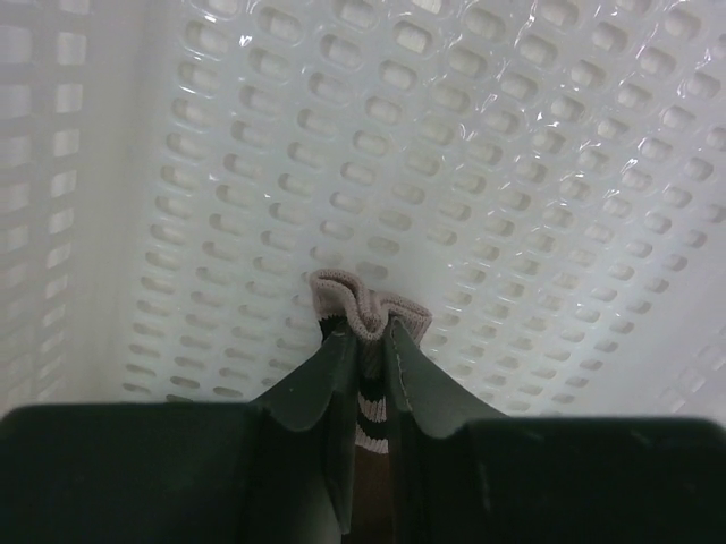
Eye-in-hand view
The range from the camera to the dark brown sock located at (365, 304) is 13.4 centimetres.
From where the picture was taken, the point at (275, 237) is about 13.4 centimetres away.
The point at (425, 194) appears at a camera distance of 13.0 centimetres.
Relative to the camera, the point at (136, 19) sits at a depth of 10.4 centimetres.
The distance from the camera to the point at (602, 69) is 11.7 centimetres.
